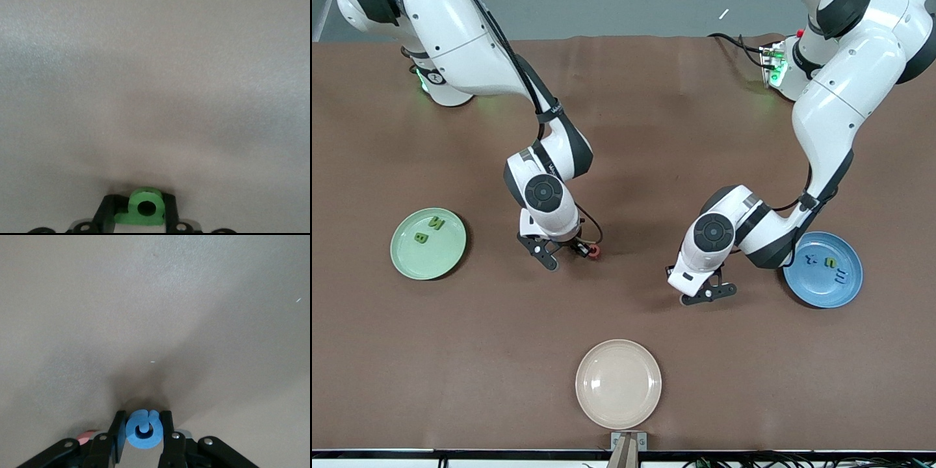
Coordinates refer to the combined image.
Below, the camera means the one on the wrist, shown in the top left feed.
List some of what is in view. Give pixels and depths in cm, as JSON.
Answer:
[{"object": "small green letter", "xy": [146, 207], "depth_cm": 15.0}]

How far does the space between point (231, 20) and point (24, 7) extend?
119 mm

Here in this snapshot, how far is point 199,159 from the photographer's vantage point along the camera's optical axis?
146 millimetres

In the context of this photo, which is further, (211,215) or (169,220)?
(211,215)

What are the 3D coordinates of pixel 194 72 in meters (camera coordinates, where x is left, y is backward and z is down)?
(-0.023, -0.140, -0.026)

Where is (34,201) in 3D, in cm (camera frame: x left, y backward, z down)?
(8.1, -15.3, 5.7)

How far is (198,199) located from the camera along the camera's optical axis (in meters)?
0.150

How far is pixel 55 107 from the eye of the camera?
0.145 m

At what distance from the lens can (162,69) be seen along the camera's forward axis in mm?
140

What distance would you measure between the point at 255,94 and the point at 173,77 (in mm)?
50

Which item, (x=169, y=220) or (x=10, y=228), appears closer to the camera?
(x=169, y=220)

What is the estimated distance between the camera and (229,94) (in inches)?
5.54

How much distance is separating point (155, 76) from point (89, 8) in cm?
5.4

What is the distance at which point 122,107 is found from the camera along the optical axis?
143 mm

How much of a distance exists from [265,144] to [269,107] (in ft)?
0.076

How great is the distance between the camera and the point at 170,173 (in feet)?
0.486

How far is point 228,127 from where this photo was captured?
143mm

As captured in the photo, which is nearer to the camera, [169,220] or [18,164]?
[169,220]
